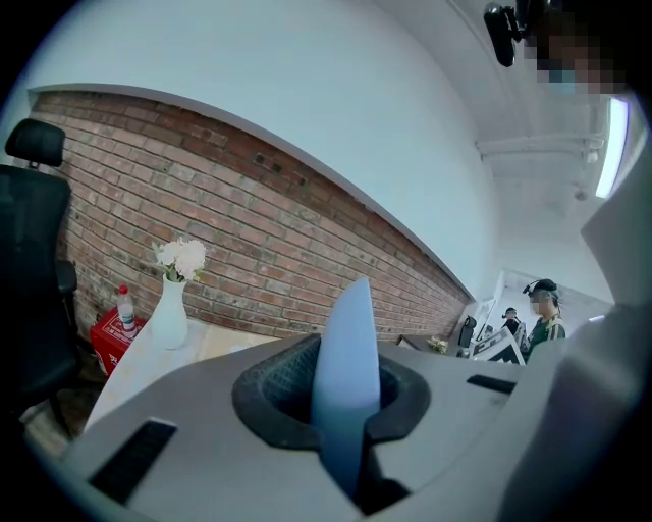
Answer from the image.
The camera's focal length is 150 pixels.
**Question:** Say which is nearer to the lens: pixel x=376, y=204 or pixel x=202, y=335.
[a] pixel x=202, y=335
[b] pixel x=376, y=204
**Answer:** a

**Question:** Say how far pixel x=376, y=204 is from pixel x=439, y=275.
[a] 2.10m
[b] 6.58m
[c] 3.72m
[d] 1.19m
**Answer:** d

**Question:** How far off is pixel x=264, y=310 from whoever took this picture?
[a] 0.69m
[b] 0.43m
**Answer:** a

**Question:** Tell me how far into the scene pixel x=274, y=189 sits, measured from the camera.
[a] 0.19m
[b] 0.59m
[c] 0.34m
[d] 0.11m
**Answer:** b

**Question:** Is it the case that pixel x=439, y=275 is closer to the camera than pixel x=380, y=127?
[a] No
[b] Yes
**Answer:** a

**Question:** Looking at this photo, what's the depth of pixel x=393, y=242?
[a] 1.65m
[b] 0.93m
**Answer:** b

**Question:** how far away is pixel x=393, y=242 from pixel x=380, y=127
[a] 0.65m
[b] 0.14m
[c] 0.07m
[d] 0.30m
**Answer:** a

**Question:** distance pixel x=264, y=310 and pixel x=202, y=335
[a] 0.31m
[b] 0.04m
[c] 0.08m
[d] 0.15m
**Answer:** a

